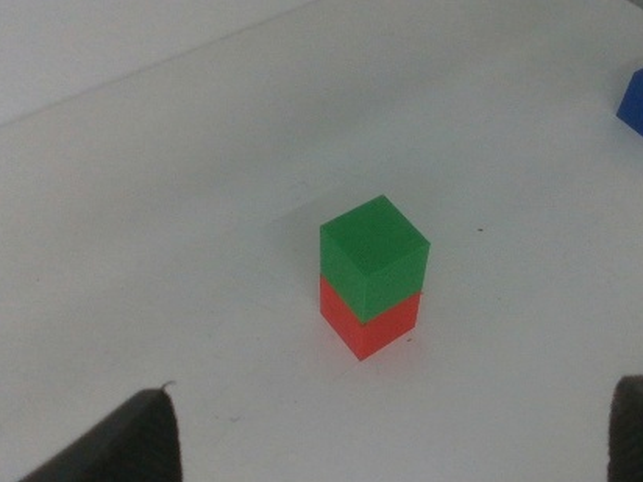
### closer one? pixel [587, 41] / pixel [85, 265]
pixel [85, 265]

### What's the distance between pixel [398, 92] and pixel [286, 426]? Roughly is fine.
about 15 inches

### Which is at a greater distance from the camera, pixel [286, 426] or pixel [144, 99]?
pixel [144, 99]

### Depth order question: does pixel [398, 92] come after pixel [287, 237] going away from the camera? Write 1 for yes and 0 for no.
1

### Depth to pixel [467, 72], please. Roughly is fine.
about 28 inches

